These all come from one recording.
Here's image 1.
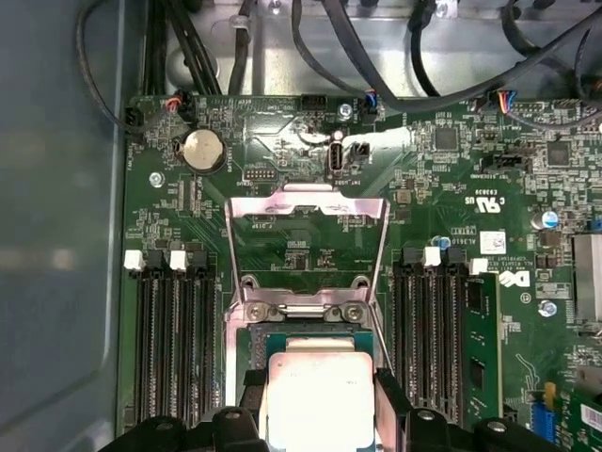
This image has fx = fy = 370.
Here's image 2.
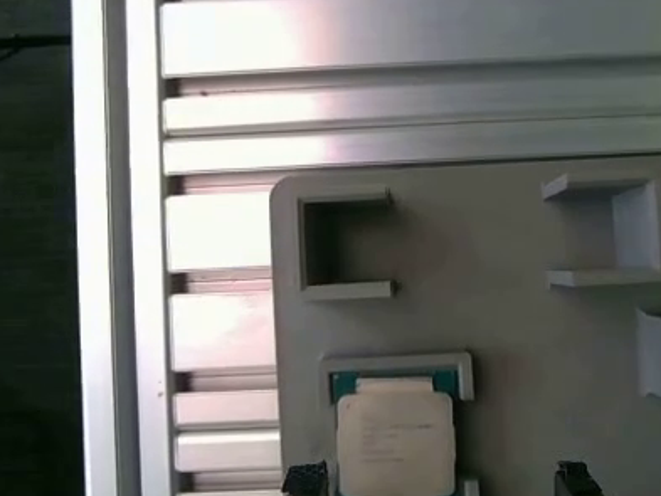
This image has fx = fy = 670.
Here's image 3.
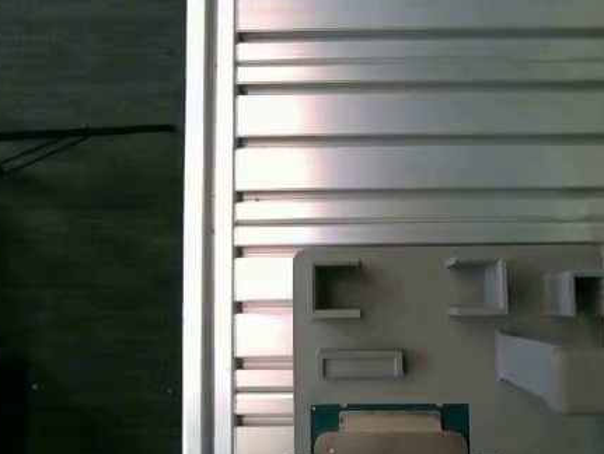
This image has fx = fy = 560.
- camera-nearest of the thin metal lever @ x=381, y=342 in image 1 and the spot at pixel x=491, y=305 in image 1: The spot at pixel x=491, y=305 in image 1.
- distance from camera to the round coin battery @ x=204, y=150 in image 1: 18 cm.
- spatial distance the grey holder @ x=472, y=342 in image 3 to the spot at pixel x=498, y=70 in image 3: 20 cm.
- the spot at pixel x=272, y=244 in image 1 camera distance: 18 cm.
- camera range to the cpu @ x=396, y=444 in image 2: 25 cm.
